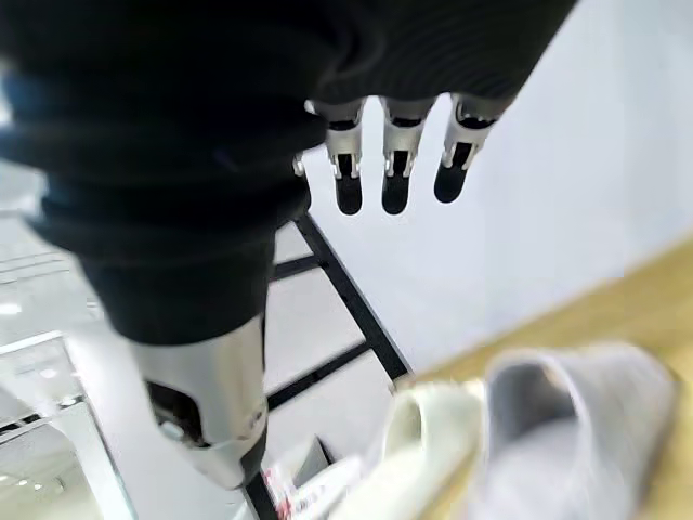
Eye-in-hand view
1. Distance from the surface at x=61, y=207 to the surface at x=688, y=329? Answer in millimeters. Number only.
428
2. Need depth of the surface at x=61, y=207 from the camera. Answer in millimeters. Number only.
47
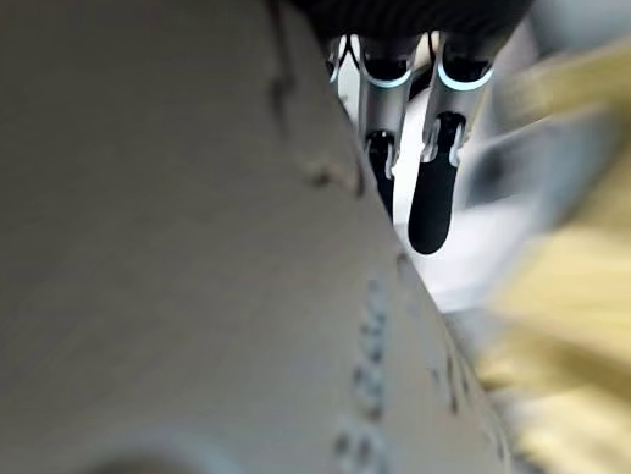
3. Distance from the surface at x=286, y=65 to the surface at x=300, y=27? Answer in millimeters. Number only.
9
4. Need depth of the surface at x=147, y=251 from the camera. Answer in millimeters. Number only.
46
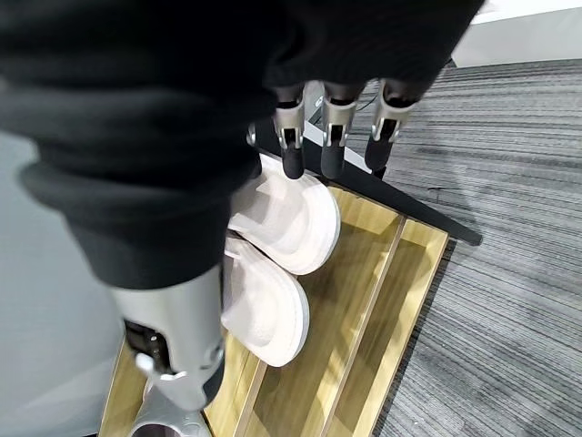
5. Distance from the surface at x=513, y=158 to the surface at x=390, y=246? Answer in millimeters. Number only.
368
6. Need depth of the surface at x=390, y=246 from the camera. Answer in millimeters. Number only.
427
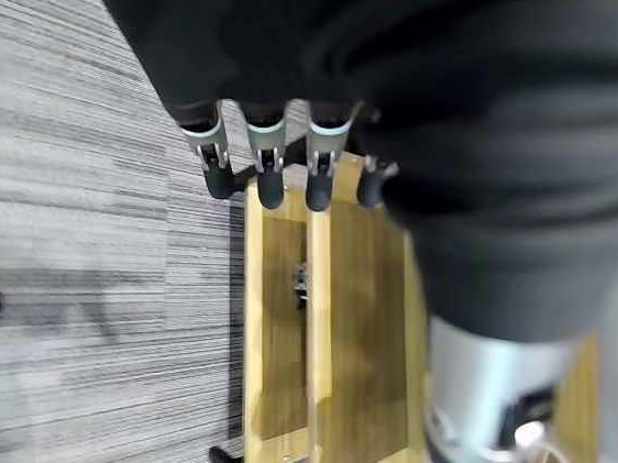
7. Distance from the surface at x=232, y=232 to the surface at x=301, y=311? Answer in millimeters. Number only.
221
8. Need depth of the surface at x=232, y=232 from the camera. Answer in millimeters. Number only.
734
